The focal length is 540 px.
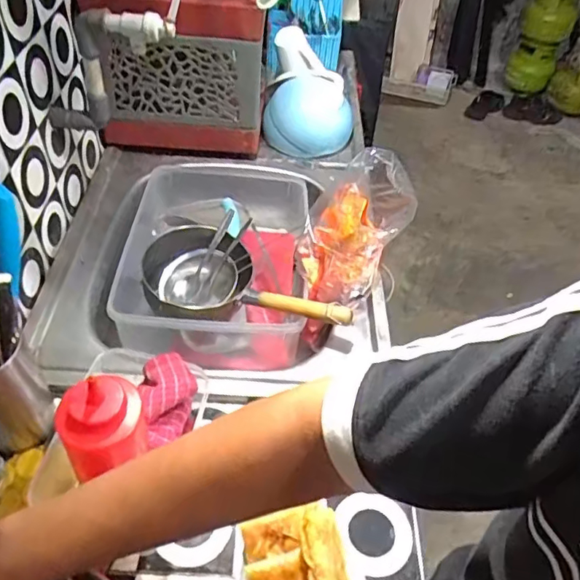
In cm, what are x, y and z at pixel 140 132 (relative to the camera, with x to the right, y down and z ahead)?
(-26.4, -27.7, 94.5)

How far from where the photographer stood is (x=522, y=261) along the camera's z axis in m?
2.029

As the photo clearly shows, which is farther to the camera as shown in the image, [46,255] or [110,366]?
[46,255]

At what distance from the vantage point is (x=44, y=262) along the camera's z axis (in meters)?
0.771

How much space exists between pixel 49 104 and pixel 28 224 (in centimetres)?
17.4

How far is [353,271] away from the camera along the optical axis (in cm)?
79.6

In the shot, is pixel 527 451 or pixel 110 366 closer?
pixel 527 451

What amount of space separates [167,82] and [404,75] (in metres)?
1.874

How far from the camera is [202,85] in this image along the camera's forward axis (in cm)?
87.6

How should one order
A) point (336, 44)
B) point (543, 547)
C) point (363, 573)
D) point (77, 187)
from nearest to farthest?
1. point (543, 547)
2. point (363, 573)
3. point (77, 187)
4. point (336, 44)

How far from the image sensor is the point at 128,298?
798mm

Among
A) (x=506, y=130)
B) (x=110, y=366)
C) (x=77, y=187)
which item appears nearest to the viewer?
(x=110, y=366)

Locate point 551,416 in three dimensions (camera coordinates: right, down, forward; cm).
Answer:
(11.6, 5.6, 24.4)

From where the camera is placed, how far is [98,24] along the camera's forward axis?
0.654 metres

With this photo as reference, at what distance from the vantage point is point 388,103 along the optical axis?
7.962 ft

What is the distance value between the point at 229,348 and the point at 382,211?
0.313 metres

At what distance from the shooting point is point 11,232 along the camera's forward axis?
50.1 centimetres

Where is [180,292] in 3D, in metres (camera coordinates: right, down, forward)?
(-0.160, 0.004, 0.788)

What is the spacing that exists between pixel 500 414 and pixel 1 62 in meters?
0.647

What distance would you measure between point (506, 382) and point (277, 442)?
134 mm

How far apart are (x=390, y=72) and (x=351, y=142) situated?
155.7cm

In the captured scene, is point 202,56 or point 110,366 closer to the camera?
point 110,366

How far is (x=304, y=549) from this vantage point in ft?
1.693
